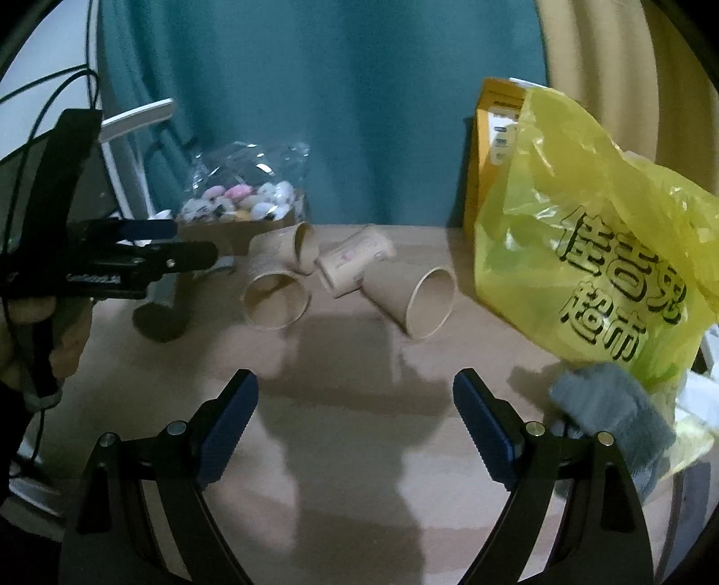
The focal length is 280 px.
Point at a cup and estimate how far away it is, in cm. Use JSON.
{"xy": [395, 295], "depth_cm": 26.2}
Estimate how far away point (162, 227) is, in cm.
20.4
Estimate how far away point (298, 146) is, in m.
0.425
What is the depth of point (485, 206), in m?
0.280
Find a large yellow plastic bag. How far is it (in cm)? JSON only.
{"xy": [583, 277], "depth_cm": 20.4}
